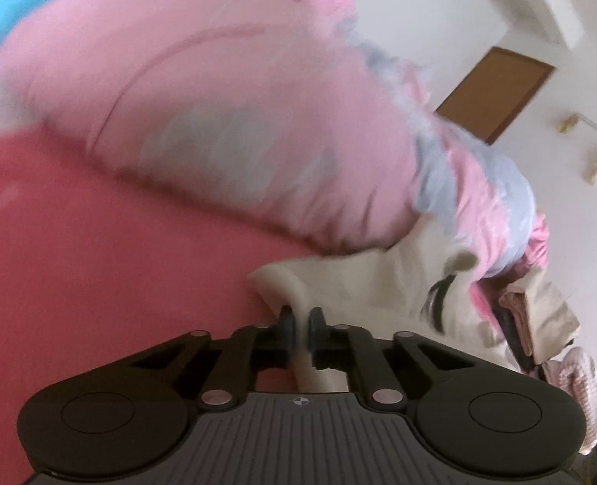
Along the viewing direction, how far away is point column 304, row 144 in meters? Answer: 0.207 m
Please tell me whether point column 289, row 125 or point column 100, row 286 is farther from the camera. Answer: point column 289, row 125
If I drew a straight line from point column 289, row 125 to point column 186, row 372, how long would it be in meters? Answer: 0.176 m
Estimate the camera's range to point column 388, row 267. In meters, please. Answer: 0.253 m
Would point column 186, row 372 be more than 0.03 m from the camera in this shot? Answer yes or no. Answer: yes
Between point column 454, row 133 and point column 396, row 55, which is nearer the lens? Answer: point column 454, row 133
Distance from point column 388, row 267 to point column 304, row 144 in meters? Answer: 0.131 m
